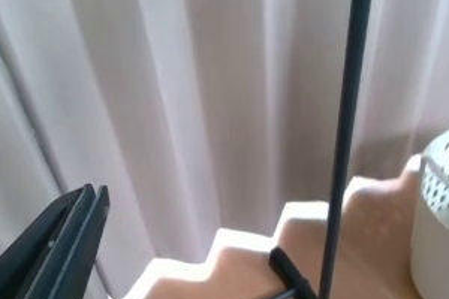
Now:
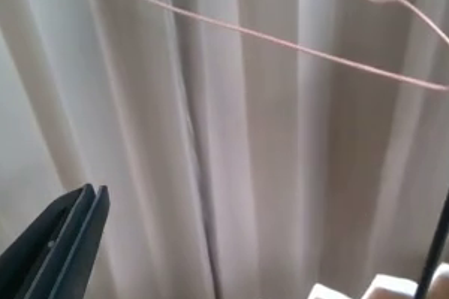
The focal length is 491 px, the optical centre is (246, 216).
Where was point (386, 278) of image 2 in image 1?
[297, 206]
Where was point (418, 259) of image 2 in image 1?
[329, 177]
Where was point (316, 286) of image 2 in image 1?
[219, 231]
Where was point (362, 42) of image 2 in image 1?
out of view
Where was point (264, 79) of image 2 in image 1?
out of view
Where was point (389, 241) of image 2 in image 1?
[290, 163]
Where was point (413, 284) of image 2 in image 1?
[329, 209]
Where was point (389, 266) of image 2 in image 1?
[299, 192]
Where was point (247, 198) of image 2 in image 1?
[97, 116]
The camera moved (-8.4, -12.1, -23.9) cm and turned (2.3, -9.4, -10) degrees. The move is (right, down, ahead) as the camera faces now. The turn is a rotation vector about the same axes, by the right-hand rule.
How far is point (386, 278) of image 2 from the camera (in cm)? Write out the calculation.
Same point in image 1: (297, 206)
Lens distortion: small
With the camera's turn undone = (297, 206) rotated by (-2.3, 9.4, 10) degrees = (379, 242)
Parallax in y = 242 - 278 = -36 px
Pixels from centre = 242 - 216 = 26 px
Depth = (focal length * move down - pixels from centre * move ahead) / parallax = (491 * (-12.1) - 26 * (-23.9)) / (-36) = (-5941.1 - (-621.4)) / (-36) = -5319.7 / (-36) = 147.8 cm
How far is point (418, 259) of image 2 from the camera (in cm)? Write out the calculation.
Same point in image 1: (329, 177)
Lens distortion: small
With the camera's turn undone = (329, 177) rotated by (-2.3, 9.4, 10) degrees = (418, 218)
Parallax in y = 218 - 259 = -41 px
Pixels from centre = 218 - 216 = 2 px
Depth = (focal length * move down - pixels from centre * move ahead) / parallax = (491 * (-12.1) - 2 * (-23.9)) / (-41) = (-5941.1 - (-47.8)) / (-41) = -5893.3 / (-41) = 143.7 cm
